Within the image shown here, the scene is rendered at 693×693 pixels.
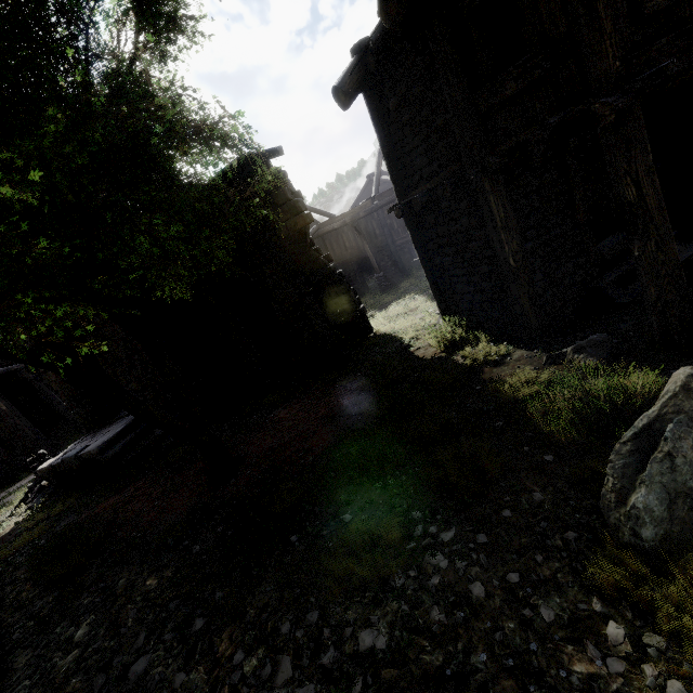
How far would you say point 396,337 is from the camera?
1200 centimetres

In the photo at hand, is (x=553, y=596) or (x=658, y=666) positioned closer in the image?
(x=658, y=666)

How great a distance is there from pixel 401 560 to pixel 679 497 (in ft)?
8.15

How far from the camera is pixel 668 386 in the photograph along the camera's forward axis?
3135 millimetres

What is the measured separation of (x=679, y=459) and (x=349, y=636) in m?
3.29

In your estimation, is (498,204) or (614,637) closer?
(614,637)

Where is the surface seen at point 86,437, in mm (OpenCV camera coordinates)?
(-9747, 3425, 12969)

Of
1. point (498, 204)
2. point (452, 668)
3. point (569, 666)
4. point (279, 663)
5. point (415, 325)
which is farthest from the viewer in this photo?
point (415, 325)

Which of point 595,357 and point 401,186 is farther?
point 401,186

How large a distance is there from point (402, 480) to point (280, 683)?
2.55m

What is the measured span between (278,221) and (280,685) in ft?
30.6

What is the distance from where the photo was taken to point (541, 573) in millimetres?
3100

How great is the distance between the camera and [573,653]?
2543 millimetres

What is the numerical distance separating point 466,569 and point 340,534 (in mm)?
1697

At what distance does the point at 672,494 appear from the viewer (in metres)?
2.82

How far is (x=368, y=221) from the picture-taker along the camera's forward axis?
22984 millimetres

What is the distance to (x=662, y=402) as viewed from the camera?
3031mm

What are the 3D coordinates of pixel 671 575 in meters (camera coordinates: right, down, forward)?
(2.47, 1.74, 2.63)

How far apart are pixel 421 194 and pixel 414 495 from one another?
633 centimetres

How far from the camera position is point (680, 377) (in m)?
3.04

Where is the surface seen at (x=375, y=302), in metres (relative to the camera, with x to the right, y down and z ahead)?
(1.67, -2.55, 20.12)

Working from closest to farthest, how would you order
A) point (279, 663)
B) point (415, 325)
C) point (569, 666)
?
point (569, 666) → point (279, 663) → point (415, 325)

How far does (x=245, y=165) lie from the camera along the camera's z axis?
959cm
